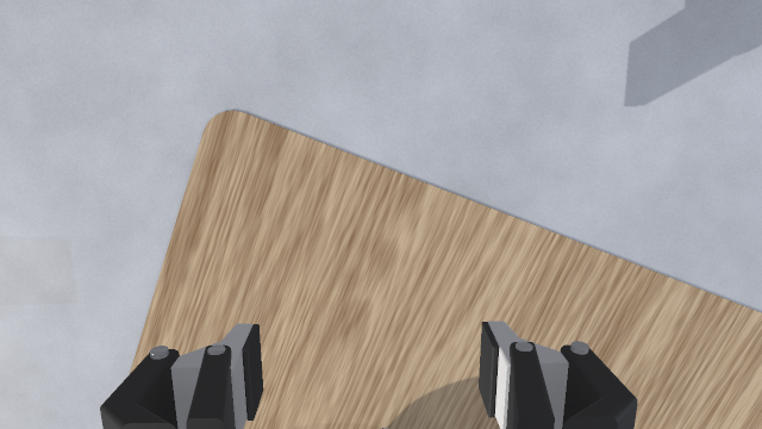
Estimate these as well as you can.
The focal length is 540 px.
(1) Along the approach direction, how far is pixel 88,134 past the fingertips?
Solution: 75mm
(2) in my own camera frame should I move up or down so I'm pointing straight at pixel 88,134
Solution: Up
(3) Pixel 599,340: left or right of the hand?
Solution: Right
